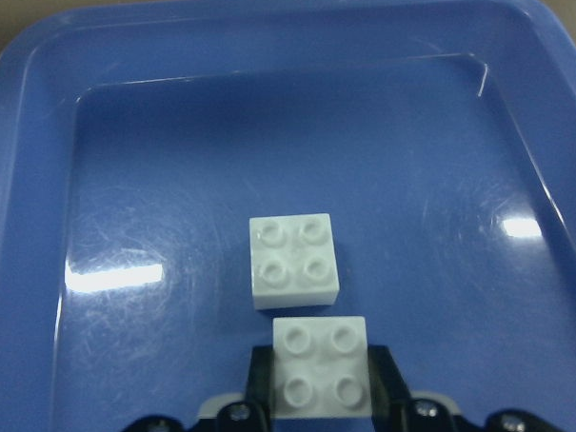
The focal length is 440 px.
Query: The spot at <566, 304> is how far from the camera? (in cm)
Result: That's 18.3 centimetres.
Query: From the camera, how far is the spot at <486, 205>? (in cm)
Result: 20.3 centimetres or so.
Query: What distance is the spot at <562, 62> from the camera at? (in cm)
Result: Maybe 20.2 centimetres.
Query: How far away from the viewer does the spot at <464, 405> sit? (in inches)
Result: Approximately 6.5 inches.
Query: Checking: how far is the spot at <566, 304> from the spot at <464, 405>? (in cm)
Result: They're about 6.3 centimetres apart.
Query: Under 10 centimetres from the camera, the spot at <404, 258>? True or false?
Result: False
